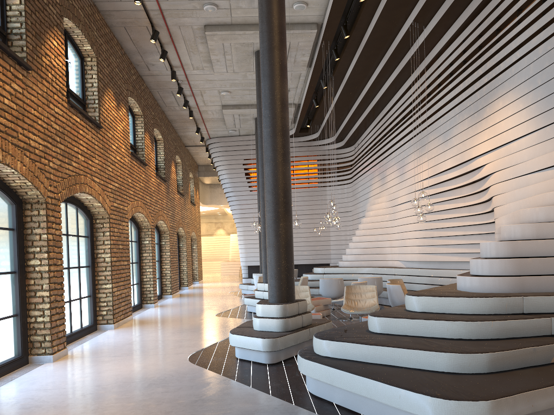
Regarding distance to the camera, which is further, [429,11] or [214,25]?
[214,25]

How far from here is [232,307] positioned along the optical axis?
40.6ft

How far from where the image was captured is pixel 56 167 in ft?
22.9

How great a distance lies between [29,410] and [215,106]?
41.2ft

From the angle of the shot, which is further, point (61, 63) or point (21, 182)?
point (61, 63)

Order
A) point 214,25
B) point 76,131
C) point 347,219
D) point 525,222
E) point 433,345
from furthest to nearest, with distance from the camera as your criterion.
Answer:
point 347,219
point 214,25
point 76,131
point 525,222
point 433,345

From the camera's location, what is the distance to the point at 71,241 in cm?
833

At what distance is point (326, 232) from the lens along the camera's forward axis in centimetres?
1894

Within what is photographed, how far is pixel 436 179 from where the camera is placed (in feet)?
32.6

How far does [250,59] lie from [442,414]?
10.1 m

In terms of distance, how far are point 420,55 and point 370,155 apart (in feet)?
16.9

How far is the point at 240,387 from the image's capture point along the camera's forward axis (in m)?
4.83

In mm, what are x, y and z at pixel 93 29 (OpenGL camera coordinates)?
(-3389, 3279, -9215)

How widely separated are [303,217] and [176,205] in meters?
5.01

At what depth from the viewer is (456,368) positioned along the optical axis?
3723 mm

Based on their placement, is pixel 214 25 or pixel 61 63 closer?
pixel 61 63

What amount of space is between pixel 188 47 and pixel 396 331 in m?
8.91

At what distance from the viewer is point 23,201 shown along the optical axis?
6527 millimetres

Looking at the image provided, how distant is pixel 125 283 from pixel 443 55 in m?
7.99

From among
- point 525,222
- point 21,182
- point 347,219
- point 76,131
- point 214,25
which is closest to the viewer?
point 525,222

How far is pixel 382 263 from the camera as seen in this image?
13095mm

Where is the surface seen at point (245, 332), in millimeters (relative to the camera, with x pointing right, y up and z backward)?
(-419, -1651, -6179)

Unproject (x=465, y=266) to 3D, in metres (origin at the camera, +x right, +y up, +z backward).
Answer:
(3.91, -1.23, -9.90)
